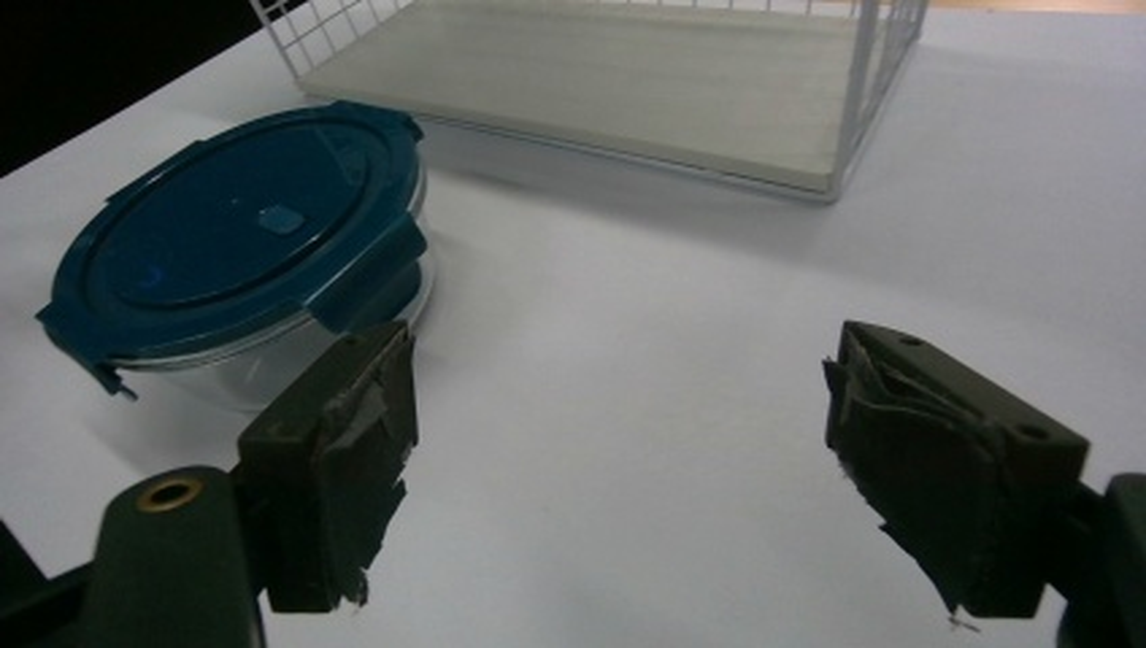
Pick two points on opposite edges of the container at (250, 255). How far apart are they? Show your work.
Actual size: about 13.3 cm
Edges: (79, 361), (418, 164)
Size in the image = sqrt((418 - 79)^2 + (361 - 164)^2) = 392 px
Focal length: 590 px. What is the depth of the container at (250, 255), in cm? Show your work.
Depth = focal length * actual size / size in the image = 590 * 13.3 / 392 = 20.0 cm
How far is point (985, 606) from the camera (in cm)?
6.9
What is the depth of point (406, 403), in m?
0.094
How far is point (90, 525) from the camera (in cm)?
22.9
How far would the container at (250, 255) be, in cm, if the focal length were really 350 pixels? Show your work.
Depth = focal length * actual size / size in the image = 350 * 13.3 / 392 = 11.9 cm
